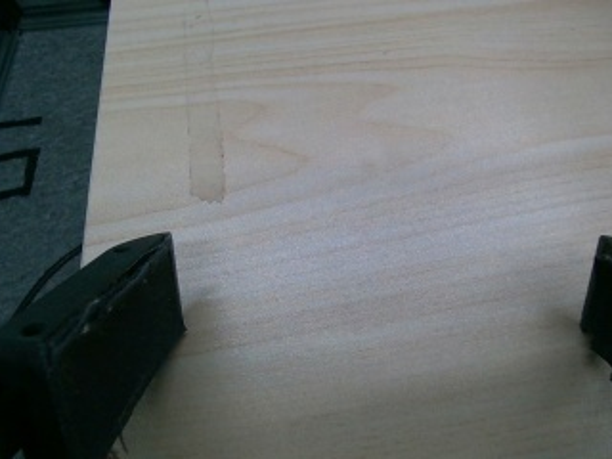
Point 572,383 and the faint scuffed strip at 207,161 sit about 0.107 m from each other.
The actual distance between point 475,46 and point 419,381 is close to 0.108 m.
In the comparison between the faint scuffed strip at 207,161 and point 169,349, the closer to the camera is point 169,349.
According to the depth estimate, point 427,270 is 0.100 m from the camera.
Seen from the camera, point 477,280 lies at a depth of 0.098 m.
